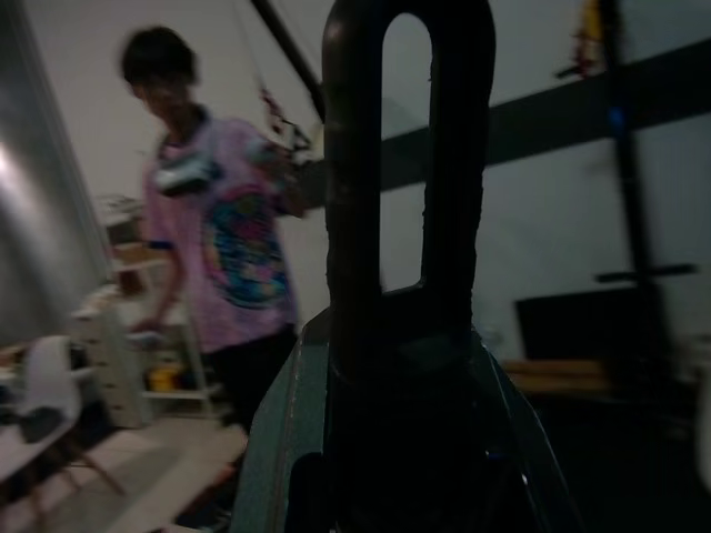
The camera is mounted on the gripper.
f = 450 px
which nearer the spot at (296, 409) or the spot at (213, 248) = spot at (296, 409)
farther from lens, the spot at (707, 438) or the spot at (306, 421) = spot at (707, 438)
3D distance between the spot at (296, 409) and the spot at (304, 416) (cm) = 0.2
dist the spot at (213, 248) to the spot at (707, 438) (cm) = 124.7
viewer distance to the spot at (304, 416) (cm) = 6.6
